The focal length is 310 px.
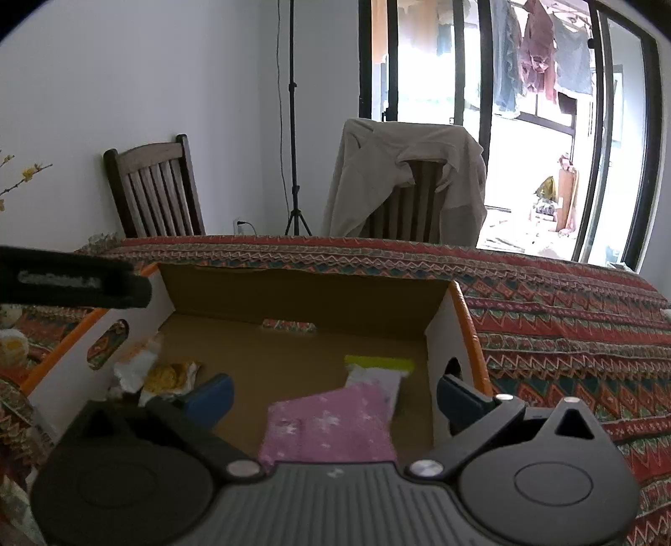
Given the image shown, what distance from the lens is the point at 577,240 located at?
1753mm

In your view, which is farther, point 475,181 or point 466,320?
point 475,181

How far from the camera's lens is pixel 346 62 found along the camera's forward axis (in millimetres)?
1374

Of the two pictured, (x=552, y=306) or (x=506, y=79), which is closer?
(x=552, y=306)

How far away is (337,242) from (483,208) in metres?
0.654

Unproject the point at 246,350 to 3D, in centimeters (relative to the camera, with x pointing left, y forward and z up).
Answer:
(9.1, 30.3, -4.7)

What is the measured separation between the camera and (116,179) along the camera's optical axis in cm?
64.3

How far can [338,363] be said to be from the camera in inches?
11.38

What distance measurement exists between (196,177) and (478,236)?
43.37 inches

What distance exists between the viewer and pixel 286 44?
1.285m

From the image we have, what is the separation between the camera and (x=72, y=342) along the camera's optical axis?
0.200 m

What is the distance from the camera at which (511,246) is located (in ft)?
8.416

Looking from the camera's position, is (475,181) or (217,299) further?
(475,181)

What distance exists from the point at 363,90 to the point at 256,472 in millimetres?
1914

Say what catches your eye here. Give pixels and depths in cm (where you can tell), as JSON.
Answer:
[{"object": "counter", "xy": [545, 303], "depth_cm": 37.2}, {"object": "open cardboard box", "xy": [302, 294], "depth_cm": 31.1}, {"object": "soft pink packet", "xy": [331, 424]}]

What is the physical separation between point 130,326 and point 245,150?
4.900 ft

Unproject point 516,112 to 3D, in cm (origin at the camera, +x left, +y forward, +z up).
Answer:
(-135.2, 172.6, 143.5)

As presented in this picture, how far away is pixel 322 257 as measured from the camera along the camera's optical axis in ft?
1.597
